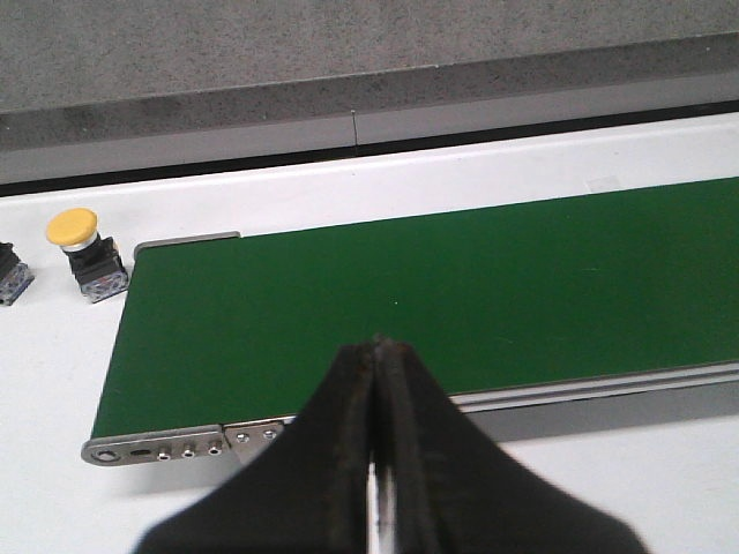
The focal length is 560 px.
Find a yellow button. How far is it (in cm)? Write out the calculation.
Pixel: (75, 224)
Endpoints: (47, 226), (96, 226)
Apparent size = 96 − 47 = 49 px
Physical size ≈ 3.7 cm
Distance from the camera = focal length × physical size / apparent size = 560 × 3.7 / 49 = 42.3 cm
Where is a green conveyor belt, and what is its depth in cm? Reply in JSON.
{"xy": [612, 283], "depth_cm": 36.7}
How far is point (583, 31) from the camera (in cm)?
53.5
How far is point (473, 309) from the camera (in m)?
0.362
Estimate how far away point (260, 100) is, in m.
0.524
